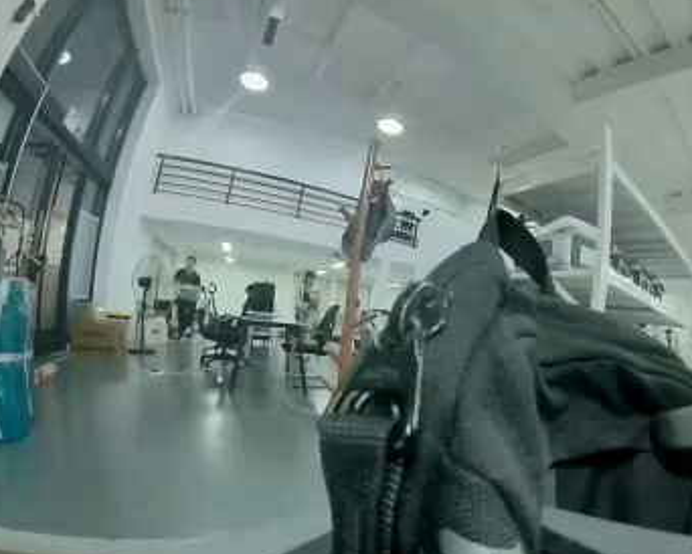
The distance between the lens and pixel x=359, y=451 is 0.2 feet.
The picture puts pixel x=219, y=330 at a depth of 13.2 feet.
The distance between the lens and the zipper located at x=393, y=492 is 0.2 feet.
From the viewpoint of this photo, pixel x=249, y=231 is 21.0 feet away.
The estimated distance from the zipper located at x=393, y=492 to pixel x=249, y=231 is 22.0 feet.
